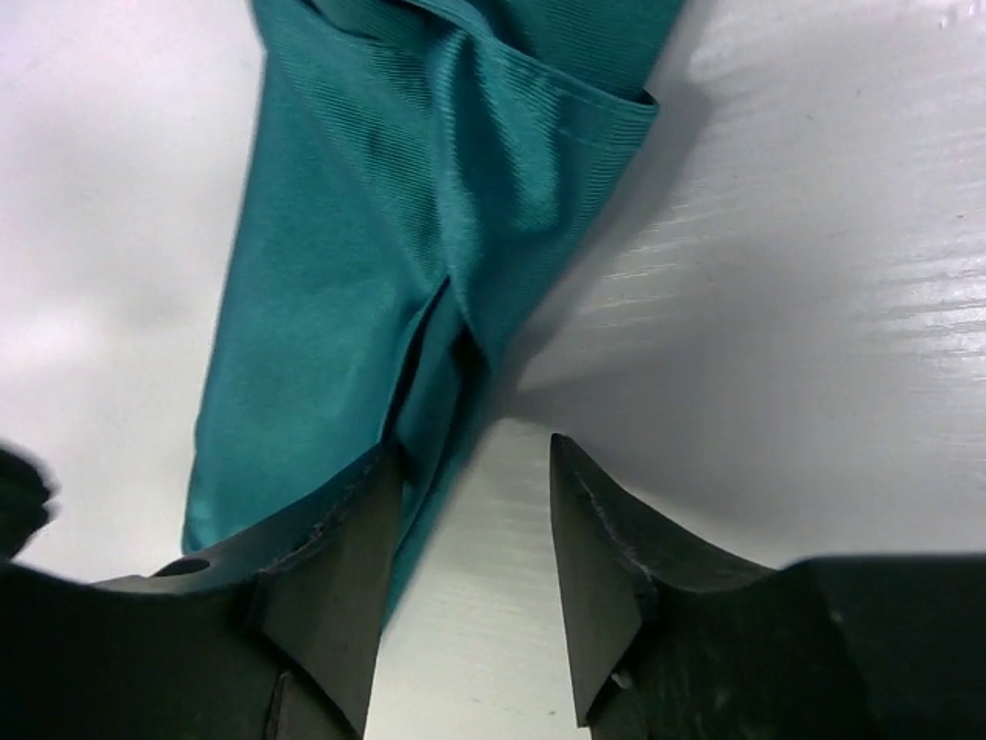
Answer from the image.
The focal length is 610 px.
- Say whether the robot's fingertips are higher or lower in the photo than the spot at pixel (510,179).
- lower
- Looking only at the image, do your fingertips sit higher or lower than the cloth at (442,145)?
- lower
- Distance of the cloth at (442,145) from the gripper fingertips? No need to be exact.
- 7 centimeters
